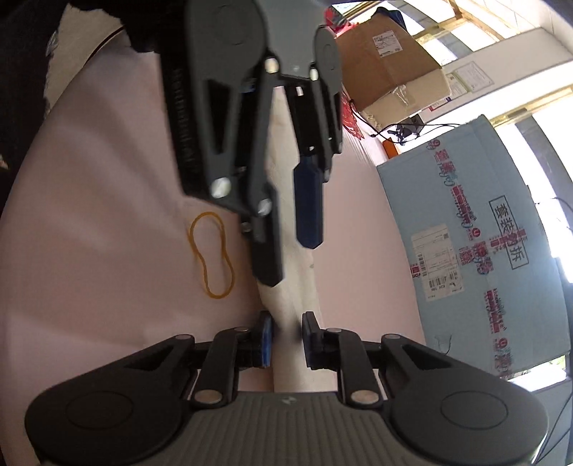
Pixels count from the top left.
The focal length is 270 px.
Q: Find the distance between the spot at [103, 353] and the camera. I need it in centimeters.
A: About 9.1 cm.
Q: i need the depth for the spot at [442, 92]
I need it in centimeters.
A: The camera is 56.3 cm from the spot at [442, 92].
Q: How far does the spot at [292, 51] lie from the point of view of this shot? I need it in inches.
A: I'd say 3.6 in.
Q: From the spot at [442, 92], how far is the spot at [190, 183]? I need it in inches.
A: It's about 31.5 in.
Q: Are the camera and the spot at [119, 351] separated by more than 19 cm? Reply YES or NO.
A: NO.
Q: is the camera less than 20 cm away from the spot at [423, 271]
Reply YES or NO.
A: NO.
